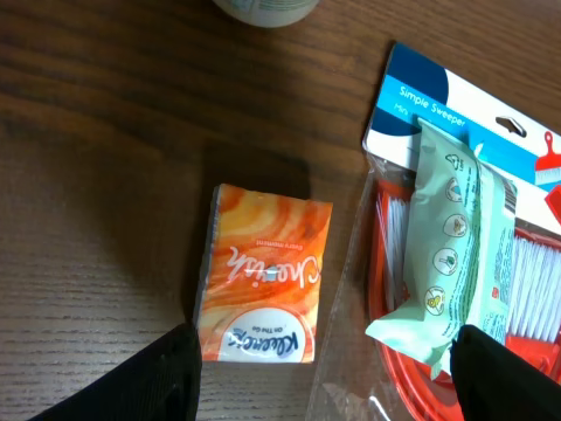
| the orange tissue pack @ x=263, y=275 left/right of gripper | left |
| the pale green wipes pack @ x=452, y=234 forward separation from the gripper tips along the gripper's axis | 9.0 cm |
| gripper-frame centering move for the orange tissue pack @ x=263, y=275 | 2.6 cm left, then 2.3 cm down |
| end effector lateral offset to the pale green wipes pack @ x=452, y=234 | 6.2 cm right |
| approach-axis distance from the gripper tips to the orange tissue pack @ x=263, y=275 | 6.1 cm |
